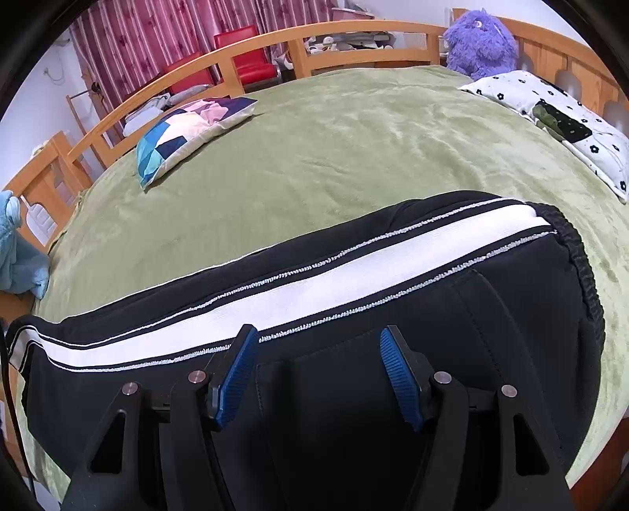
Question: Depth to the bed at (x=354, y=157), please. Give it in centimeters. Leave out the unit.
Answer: 33.4

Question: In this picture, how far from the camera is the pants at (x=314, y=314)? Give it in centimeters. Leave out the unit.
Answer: 16.8

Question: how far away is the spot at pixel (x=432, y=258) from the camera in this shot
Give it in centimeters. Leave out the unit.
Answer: 15.5

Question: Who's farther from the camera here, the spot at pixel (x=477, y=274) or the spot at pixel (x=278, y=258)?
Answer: spot at pixel (x=278, y=258)

